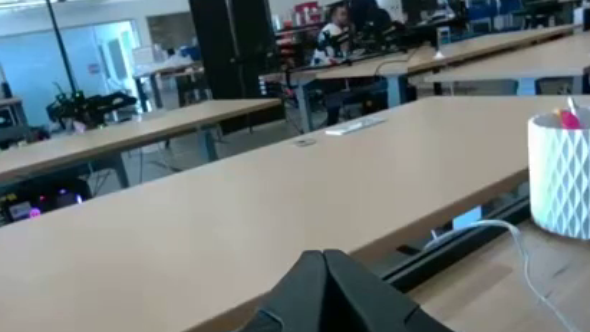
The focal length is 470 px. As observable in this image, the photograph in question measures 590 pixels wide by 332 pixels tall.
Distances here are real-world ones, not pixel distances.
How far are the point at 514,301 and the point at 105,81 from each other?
5130mm

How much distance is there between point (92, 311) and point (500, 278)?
46.3 cm

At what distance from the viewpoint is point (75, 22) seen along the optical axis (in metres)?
4.81

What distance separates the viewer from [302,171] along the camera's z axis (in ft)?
3.34

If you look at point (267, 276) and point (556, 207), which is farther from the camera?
point (267, 276)

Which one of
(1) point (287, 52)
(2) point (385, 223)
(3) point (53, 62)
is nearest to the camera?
(2) point (385, 223)

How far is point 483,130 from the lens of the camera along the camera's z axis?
1.10 meters

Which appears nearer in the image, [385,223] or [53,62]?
[385,223]

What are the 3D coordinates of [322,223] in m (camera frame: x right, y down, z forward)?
(0.041, 0.088, 0.707)

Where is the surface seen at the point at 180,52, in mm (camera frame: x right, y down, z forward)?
(-1302, -1276, 5303)

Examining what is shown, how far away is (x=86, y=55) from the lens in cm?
482.9

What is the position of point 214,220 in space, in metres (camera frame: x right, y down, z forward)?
(-0.140, 0.095, 0.802)

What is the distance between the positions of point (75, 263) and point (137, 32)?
4856mm

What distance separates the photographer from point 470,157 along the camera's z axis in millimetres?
903

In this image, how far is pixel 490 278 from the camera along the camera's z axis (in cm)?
44.9

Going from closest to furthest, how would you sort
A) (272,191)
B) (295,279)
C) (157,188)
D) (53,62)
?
(295,279)
(272,191)
(157,188)
(53,62)

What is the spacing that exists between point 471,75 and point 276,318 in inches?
91.90

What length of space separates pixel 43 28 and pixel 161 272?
179.67 inches

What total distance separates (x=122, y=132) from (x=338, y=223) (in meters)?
1.84

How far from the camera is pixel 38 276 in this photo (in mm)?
686

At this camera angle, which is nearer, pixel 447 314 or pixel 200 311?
pixel 447 314

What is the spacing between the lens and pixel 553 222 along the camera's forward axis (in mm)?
496

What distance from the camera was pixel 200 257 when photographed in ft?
2.14
